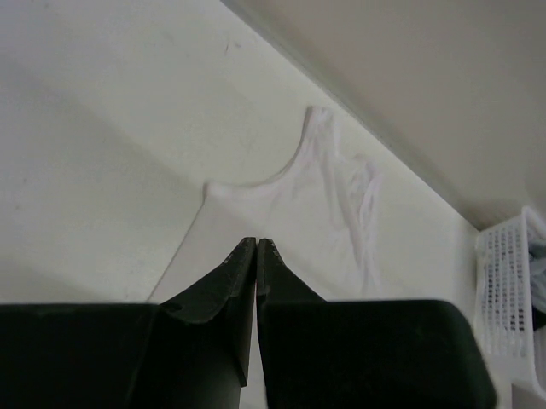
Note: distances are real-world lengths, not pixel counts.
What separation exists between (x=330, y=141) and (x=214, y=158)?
205 millimetres

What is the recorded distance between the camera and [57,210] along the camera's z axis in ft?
0.947

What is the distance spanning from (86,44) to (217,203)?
0.687 feet

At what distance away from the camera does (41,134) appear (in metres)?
0.294

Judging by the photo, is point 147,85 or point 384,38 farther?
point 384,38

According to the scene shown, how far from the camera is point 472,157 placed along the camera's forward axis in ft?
1.940

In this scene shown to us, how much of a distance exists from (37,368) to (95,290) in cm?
29.8

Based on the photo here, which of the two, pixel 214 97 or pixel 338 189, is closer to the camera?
pixel 214 97

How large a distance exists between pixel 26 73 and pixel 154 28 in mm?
150

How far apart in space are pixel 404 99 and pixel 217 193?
354mm

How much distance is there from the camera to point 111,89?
1.112 ft

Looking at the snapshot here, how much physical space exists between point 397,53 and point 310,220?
0.269 m

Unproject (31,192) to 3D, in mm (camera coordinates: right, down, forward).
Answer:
(-200, -14, 281)

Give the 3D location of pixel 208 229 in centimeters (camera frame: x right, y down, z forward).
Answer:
(-6.4, 2.2, 36.6)

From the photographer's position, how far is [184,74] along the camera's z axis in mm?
392

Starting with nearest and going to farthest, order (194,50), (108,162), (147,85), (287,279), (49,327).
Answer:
(49,327) < (287,279) < (108,162) < (147,85) < (194,50)

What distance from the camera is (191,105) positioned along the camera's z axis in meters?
0.389

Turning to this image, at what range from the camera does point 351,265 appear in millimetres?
480

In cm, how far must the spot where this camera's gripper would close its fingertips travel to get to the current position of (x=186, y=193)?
22.9

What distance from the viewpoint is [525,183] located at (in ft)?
1.990

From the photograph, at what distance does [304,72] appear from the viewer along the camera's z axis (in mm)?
517

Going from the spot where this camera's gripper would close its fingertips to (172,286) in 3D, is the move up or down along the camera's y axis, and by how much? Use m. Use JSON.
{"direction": "down", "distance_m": 0.061}

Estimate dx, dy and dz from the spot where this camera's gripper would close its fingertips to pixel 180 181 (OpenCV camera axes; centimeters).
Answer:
(-8.9, -4.7, 21.1)

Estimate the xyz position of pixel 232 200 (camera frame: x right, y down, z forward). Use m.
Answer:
(-0.040, -0.010, 0.392)

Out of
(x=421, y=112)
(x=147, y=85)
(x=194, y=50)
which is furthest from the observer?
(x=421, y=112)

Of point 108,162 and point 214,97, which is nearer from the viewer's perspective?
point 108,162

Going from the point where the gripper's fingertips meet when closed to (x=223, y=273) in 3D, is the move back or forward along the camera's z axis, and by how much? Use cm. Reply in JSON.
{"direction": "back", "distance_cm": 5.0}
